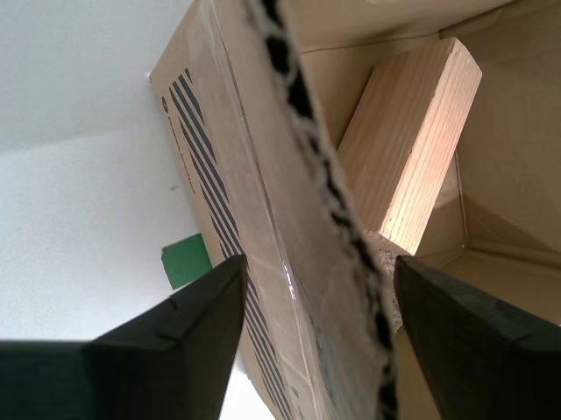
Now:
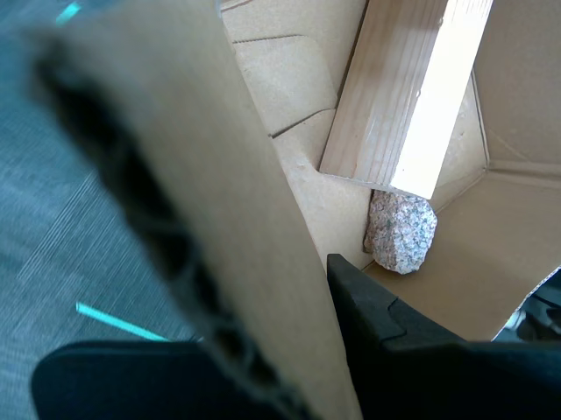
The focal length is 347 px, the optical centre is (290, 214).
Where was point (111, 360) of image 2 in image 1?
on the gripper
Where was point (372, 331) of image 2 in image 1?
on the gripper
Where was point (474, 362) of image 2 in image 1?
on the gripper
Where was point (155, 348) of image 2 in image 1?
on the gripper
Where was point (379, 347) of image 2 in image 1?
on the gripper
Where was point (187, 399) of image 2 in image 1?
on the gripper
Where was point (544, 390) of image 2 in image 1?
on the gripper
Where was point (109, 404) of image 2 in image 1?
on the gripper
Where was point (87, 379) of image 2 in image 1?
on the gripper
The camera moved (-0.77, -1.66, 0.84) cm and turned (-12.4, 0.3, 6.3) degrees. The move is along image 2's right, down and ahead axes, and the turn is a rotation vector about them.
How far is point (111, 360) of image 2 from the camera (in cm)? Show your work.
Match in image 1: it moves with the camera, so can't triangulate
Depth ≈ 3.4 cm
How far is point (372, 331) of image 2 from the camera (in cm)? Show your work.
Match in image 1: it moves with the camera, so can't triangulate
Depth ≈ 6.2 cm
